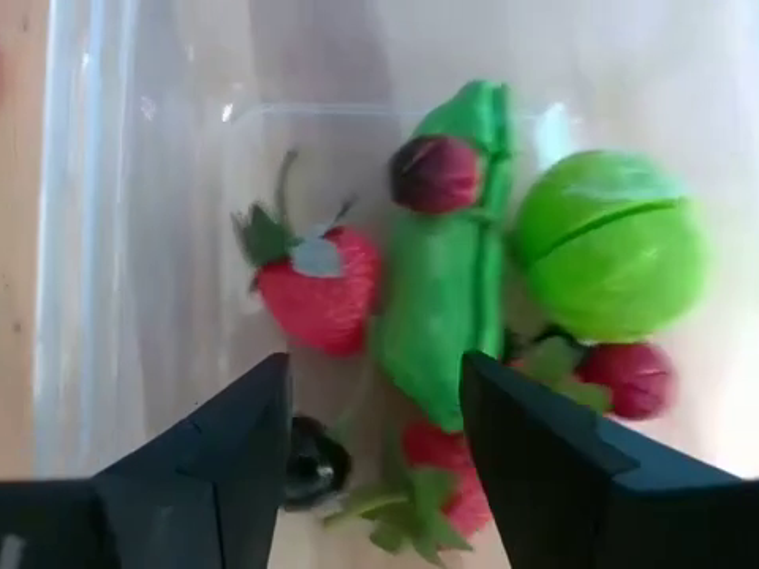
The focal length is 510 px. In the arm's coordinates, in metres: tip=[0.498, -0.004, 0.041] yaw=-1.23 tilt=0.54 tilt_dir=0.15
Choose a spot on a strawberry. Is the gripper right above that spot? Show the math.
Strawberry: at (320, 293)
Going straight down, the gripper lands at: (355, 373)
Error right in the image ≈ -0.012 m
Error up in the image ≈ 0.019 m
Image right, in the arm's axes = (cos(yaw), sin(yaw)) = (cos(-1.23), sin(-1.23)) = (0.334, -0.942)
Image up, in the arm's axes = (-sin(yaw), cos(yaw)) = (0.942, 0.334)
Move = error right * image right + error up * image up = -0.012 * (0.334, -0.942) + 0.019 * (0.942, 0.334) = (0.014, 0.018) m
Target = tip + move = (0.498, -0.004) + (0.014, 0.018) = (0.512, 0.014) m
Length of the move = sqrt(0.014^2 + 0.018^2) = 0.023 m
Lined up (within 0.02 m)? 0.023 >= 0.02, so no
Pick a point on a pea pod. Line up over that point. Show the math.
Pea pod: at (448, 260)
Going straight down, the gripper lands at: (355, 373)
Error right in the image ≈ 0.018 m
Error up in the image ≈ 0.027 m
Image right, in the arm's axes = (cos(yaw), sin(yaw)) = (cos(-1.23), sin(-1.23)) = (0.334, -0.942)
Image up, in the arm's axes = (-sin(yaw), cos(yaw)) = (0.942, 0.334)
Move = error right * image right + error up * image up = 0.018 * (0.334, -0.942) + 0.027 * (0.942, 0.334) = (0.031, -0.008) m
Target = tip + move = (0.498, -0.004) + (0.031, -0.008) = (0.529, -0.012) m
Length of the move = sqrt(0.031^2 + (-0.008)^2) = 0.032 m
Lined up already (within 0.02 m)? 0.032 >= 0.02, so no
